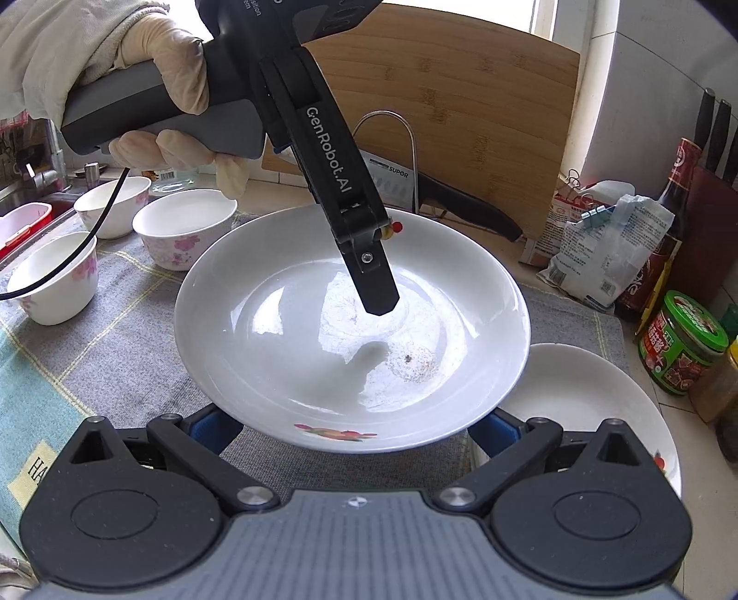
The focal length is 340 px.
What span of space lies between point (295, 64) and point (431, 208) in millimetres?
282

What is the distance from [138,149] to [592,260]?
41.6 centimetres

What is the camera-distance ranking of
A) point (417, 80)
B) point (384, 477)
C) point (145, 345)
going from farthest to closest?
1. point (417, 80)
2. point (145, 345)
3. point (384, 477)

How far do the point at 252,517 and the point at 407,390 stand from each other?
0.102m

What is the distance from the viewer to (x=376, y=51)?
0.312m

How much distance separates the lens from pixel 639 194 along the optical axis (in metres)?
0.331

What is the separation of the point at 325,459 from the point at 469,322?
113mm

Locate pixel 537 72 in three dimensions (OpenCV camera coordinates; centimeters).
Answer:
(20.0, -27.0, 27.3)

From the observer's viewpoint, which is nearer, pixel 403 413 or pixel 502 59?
pixel 403 413

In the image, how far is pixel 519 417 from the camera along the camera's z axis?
0.706 feet

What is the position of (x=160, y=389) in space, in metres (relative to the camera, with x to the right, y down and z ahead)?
(-0.138, 0.053, 0.206)

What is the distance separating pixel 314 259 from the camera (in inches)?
7.46

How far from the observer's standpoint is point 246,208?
42.1 cm

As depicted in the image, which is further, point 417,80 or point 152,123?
point 417,80

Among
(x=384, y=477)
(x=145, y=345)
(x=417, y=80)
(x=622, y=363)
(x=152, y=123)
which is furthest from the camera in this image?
(x=417, y=80)

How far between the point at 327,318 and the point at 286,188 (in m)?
0.385

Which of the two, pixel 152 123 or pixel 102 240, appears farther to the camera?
pixel 102 240

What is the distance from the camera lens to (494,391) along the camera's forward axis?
11.5cm

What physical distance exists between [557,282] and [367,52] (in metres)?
0.353

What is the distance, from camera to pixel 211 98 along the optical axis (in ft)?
0.424

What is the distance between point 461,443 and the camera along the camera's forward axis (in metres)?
0.204

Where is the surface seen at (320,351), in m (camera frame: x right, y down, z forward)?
(-0.018, 0.017, 0.156)

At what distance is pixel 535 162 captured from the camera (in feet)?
1.029
